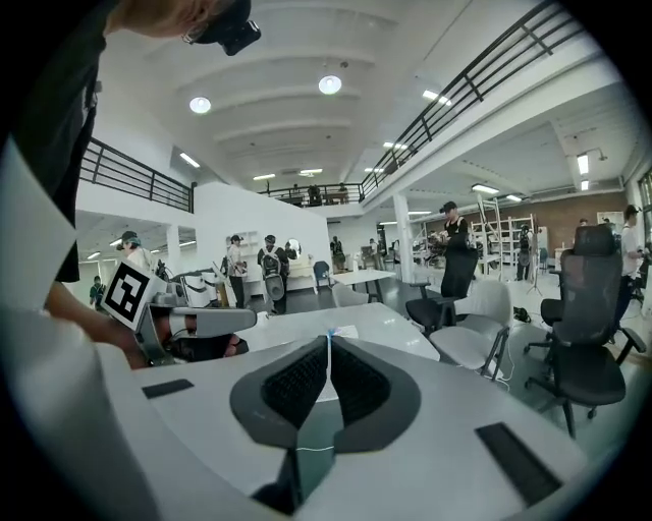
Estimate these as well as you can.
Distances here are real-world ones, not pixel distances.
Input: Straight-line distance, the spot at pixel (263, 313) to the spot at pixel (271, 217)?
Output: about 3.75 meters
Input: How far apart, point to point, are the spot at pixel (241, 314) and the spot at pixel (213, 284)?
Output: about 4.48 meters
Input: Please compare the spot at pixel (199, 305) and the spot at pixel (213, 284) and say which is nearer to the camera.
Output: the spot at pixel (199, 305)
